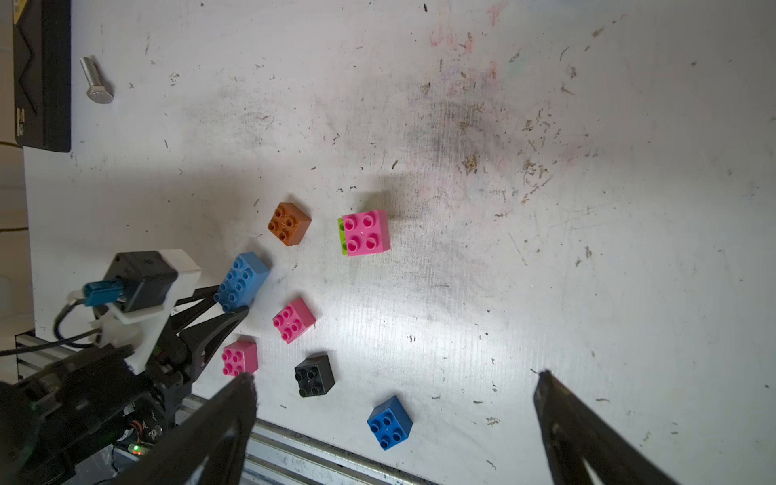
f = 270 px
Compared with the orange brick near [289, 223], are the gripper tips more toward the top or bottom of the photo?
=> Bottom.
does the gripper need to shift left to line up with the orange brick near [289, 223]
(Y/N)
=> Y.
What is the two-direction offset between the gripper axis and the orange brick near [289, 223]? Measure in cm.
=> Left: 11.4 centimetres, down: 2.7 centimetres.
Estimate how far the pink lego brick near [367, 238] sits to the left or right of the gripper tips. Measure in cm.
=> Left: 2.3 centimetres.
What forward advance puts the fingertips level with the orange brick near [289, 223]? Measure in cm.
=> 19.8 centimetres.
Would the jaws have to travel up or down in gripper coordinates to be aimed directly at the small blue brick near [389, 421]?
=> Down.
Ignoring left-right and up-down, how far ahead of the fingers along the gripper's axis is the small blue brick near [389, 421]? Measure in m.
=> 0.101 metres.
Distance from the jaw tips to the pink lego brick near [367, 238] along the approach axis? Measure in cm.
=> 12.9 centimetres.
